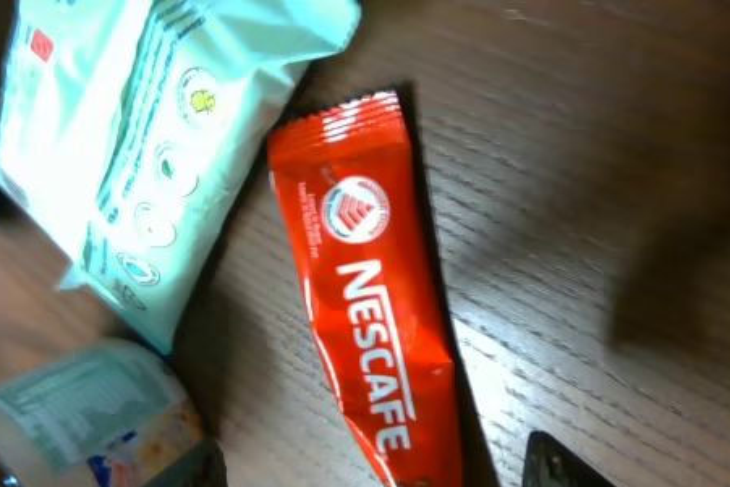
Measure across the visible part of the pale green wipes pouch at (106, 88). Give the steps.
Actual size ≈ 6.4 cm
Edges: (11, 33), (247, 170)
Apparent size = √((247 - 11)² + (170 - 33)²) = 273 px
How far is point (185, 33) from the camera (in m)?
0.103
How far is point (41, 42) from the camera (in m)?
0.117
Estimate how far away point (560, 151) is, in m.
0.102
